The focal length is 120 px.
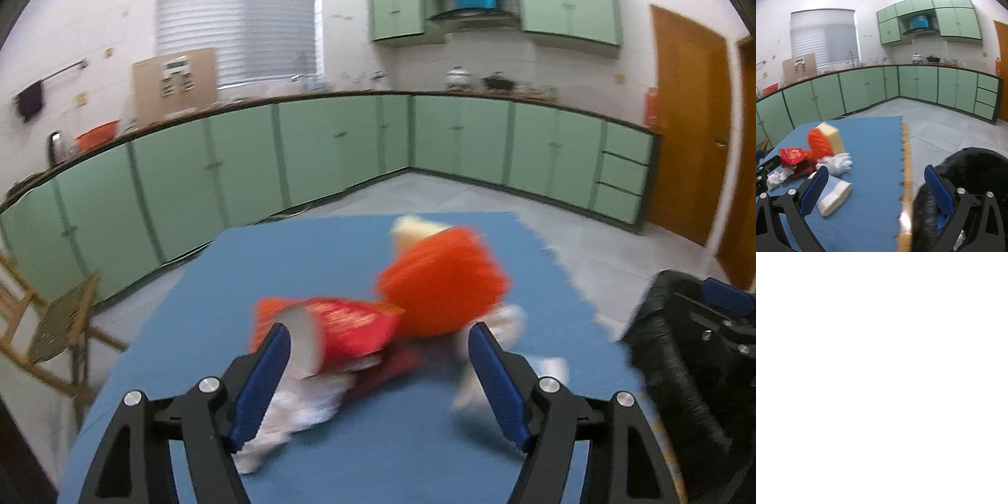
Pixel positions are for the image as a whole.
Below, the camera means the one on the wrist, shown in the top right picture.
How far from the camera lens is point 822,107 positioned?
1.590 metres

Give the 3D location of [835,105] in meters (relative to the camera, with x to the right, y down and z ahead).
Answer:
(-0.710, -0.324, 1.734)

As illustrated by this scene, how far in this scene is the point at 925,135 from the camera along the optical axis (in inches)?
49.92

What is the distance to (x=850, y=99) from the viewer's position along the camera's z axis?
1.880 meters

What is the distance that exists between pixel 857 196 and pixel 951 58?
2730 millimetres

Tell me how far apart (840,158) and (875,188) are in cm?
10.8

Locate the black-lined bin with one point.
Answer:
(983, 174)

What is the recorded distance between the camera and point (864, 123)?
476 millimetres

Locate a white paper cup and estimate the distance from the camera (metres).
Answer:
(835,195), 0.169 metres

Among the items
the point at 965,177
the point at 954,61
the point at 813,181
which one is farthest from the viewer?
the point at 954,61

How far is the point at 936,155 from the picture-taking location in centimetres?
98.0

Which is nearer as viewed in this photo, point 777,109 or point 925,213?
point 925,213

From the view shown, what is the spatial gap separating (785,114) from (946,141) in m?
2.009

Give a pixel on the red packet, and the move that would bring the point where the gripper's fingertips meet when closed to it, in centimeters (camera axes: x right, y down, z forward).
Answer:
(792, 155), offset (-21.4, 2.6, 9.9)

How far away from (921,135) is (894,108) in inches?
37.33

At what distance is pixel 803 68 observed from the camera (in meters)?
1.359

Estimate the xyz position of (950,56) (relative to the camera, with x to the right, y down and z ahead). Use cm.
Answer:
(144.0, -146.3, 185.8)

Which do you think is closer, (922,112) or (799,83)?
(799,83)

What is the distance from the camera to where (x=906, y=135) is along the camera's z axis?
394 millimetres

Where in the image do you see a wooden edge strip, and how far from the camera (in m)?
(907,155), 0.304 m

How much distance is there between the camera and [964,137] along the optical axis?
1140mm
